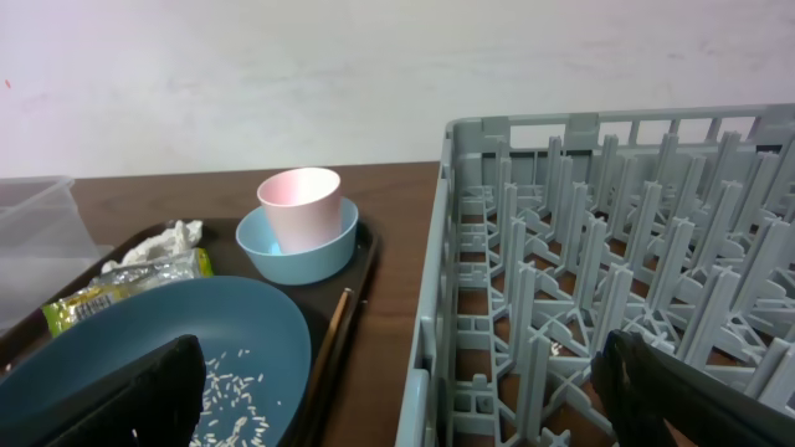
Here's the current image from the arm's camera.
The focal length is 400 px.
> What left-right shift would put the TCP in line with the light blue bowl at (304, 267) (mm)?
81 mm left
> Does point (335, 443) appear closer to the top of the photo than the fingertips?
no
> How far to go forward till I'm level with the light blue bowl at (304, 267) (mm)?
239 mm
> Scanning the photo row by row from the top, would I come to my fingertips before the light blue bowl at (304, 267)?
no
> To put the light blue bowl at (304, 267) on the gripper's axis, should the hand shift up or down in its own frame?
down
